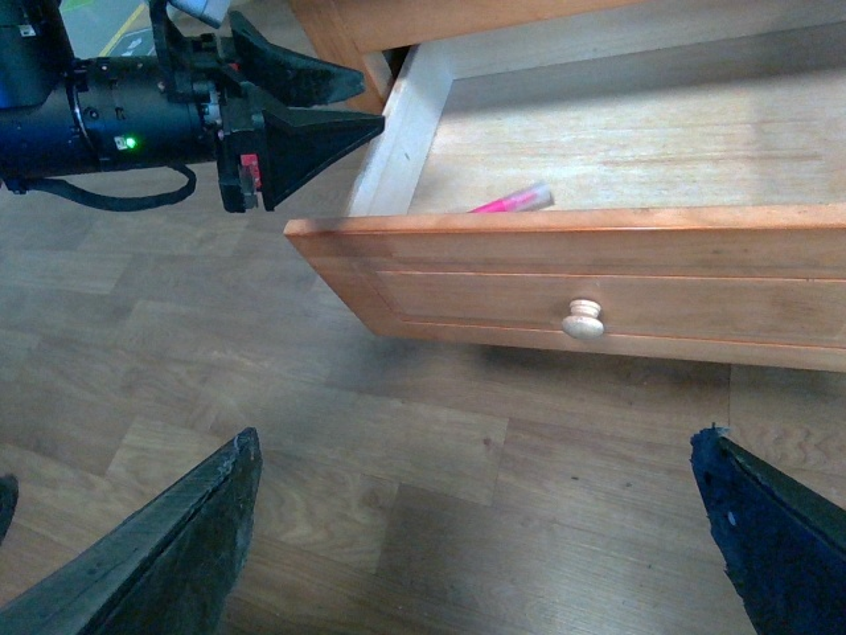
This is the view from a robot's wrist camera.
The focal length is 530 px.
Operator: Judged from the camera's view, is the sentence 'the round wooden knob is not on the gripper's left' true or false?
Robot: true
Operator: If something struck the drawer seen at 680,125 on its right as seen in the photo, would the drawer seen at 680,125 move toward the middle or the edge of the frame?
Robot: the middle
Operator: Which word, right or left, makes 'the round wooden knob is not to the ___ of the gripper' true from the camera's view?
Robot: left
